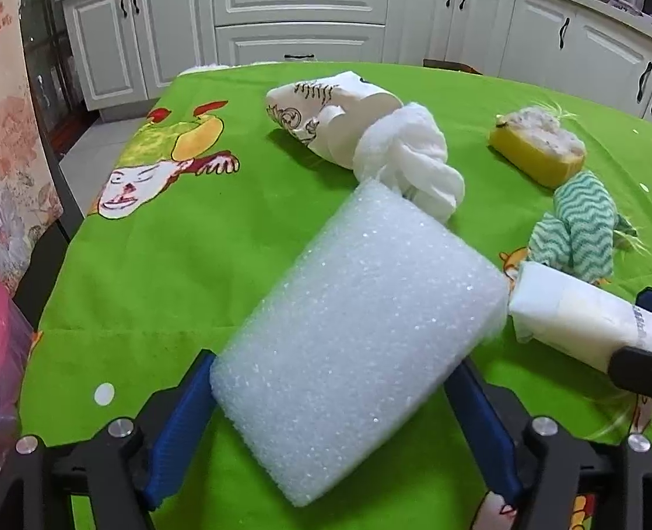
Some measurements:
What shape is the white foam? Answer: It is a rectangular block.
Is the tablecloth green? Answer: Yes, it's bright green.
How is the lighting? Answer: Bright and even
2 inches — is the spot near (x=584, y=323) closer than that to the camera? Answer: No.
